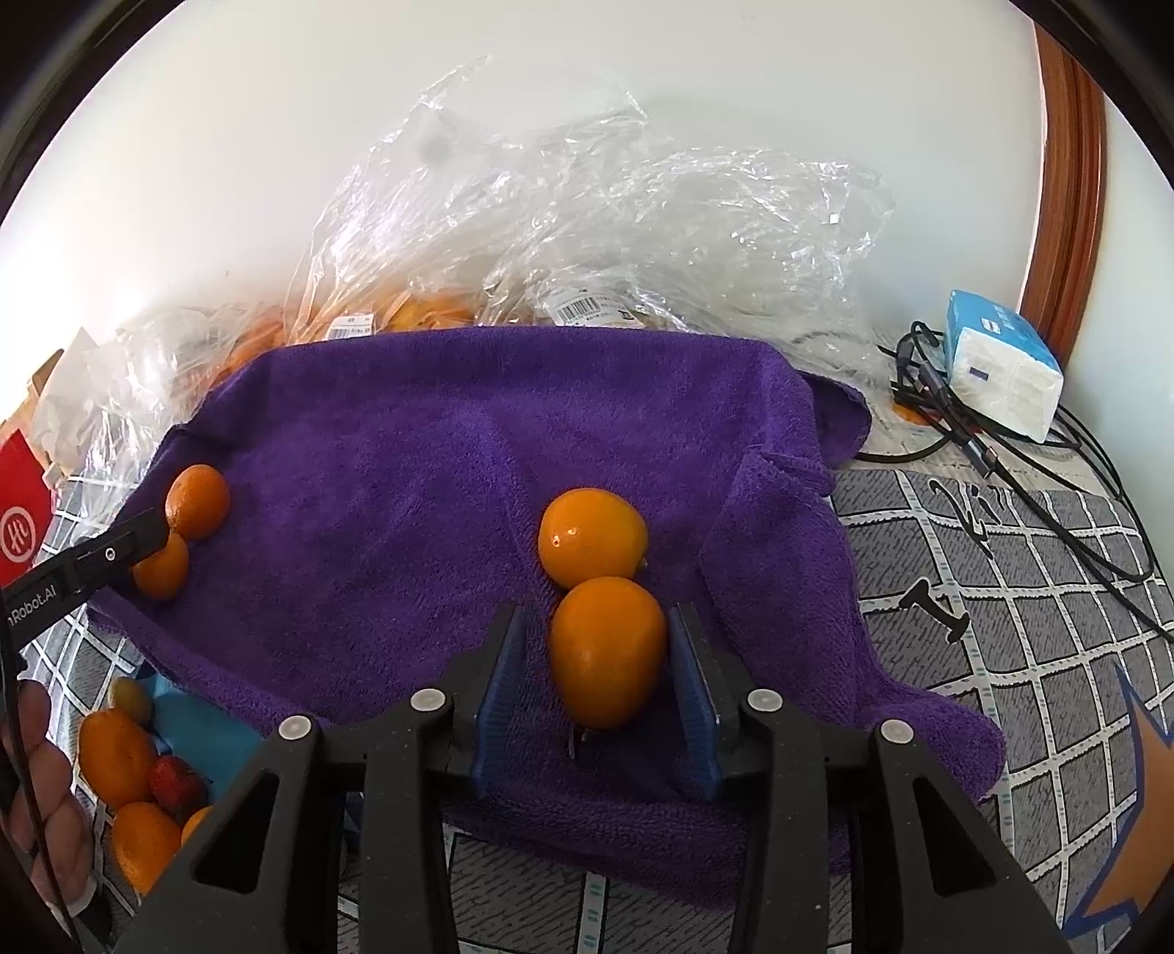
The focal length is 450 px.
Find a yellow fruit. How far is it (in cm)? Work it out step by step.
Location: (593, 534)
Opposite edges: (538, 545), (646, 525)
Apparent size = √((646 − 538)² + (545 − 525)²) = 110 px
Actual size ≈ 3.4 cm
Distance from the camera = focal length × actual size / apparent size = 450 × 3.4 / 110 = 13.9 cm
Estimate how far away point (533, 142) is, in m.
0.25
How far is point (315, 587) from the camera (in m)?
0.15
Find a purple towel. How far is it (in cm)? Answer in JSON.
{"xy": [393, 472], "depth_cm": 19.4}
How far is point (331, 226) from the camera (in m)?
0.27
